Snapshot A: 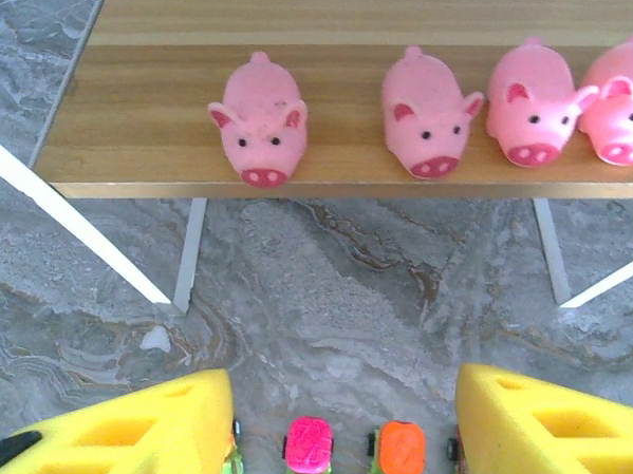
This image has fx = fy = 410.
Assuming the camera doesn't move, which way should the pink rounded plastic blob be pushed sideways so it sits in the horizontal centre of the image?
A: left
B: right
A
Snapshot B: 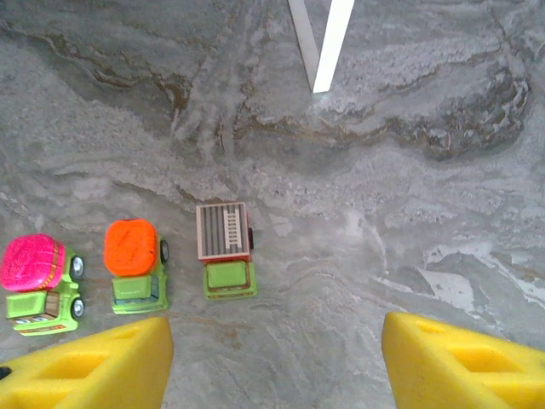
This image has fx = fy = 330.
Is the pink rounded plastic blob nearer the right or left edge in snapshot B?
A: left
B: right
A
